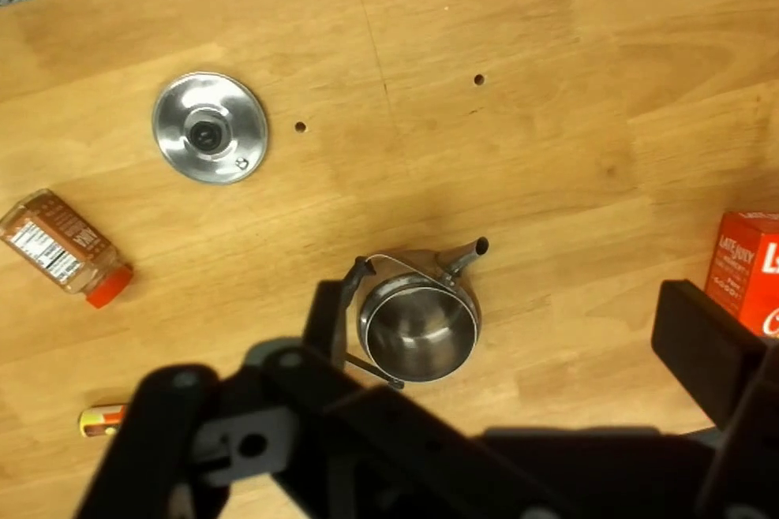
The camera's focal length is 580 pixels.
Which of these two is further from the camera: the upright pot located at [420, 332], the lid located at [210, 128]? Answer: The farther one is the upright pot.
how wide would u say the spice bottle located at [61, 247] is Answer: I'd put it at 0.056 m.
